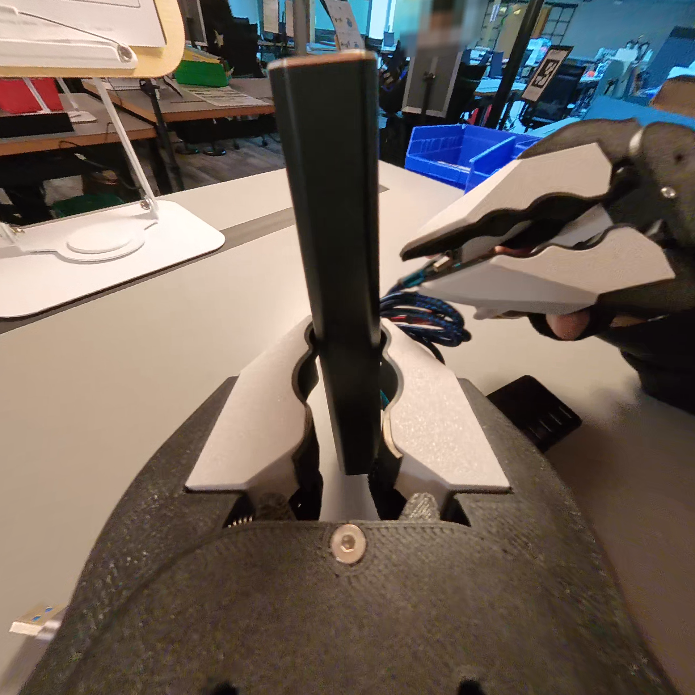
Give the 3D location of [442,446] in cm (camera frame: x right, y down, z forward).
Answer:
(2.3, 2.4, 7.2)

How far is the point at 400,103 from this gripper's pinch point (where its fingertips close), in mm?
2473

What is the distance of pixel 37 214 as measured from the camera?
164.5 cm

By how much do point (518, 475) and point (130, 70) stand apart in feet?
1.56

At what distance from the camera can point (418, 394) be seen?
0.09 meters

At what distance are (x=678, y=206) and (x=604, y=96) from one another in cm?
77.7

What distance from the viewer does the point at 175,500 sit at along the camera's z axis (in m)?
0.06

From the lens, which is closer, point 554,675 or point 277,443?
point 554,675

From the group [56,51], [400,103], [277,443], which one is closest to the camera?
[277,443]

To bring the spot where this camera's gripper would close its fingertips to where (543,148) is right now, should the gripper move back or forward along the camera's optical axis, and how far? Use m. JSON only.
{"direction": "back", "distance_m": 0.030}

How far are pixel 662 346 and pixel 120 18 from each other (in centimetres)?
54.2

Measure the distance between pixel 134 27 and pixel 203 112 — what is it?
4.459 feet

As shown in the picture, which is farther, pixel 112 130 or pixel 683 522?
pixel 112 130

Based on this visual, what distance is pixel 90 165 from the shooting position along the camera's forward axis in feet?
3.83

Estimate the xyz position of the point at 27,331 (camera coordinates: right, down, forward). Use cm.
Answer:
(-27.2, -1.4, 24.8)

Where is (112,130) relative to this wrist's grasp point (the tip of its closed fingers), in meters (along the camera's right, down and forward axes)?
(-0.917, -0.834, 0.987)

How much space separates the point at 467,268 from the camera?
0.349ft

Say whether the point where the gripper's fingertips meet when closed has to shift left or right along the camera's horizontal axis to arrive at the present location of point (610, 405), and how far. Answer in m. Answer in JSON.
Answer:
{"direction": "right", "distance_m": 0.228}

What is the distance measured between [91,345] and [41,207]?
2.19m

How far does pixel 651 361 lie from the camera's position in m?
0.22

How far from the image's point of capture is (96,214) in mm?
379

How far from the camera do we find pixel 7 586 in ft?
0.47

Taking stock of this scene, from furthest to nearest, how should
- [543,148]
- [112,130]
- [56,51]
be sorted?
[112,130], [56,51], [543,148]

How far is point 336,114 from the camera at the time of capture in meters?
0.06

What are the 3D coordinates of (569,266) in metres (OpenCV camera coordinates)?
(0.083, -0.030, 0.109)

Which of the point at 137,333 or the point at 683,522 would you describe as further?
the point at 137,333

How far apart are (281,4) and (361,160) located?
6.34 m
